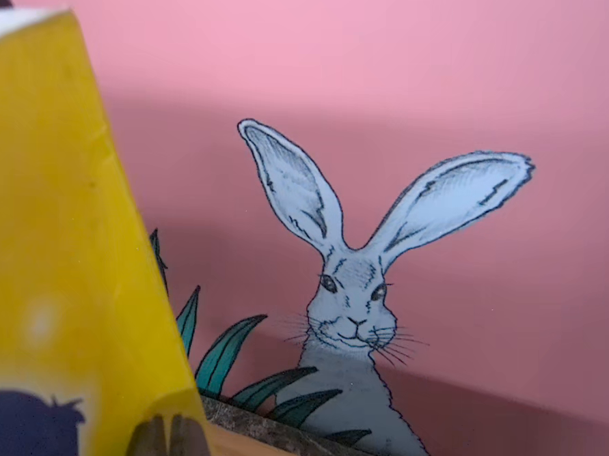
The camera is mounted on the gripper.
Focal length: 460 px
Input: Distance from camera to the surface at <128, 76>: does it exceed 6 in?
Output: yes
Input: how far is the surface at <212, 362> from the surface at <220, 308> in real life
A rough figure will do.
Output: Roughly 8 cm.
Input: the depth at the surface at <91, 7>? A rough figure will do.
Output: It's roughly 28 cm from the lens.
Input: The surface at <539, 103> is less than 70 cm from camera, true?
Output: yes
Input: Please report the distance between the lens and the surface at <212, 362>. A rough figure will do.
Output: About 47 cm.
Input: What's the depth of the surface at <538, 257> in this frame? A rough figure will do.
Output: I'd say 34 cm.
